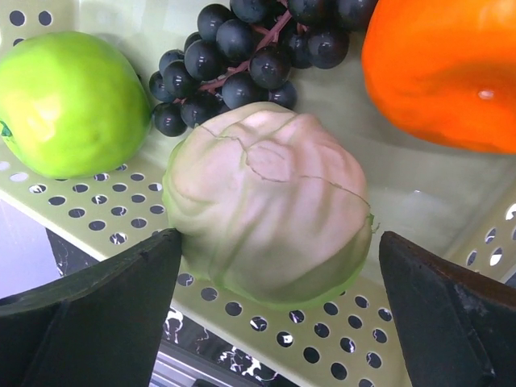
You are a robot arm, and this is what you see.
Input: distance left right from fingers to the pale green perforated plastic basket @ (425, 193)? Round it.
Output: 7 centimetres to the right
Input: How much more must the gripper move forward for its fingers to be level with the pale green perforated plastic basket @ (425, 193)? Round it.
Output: 3 centimetres
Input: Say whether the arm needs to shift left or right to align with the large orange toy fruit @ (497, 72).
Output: right
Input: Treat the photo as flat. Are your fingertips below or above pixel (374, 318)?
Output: above
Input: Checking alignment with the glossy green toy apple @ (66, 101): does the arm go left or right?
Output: left
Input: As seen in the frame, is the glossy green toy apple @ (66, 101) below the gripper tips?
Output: no
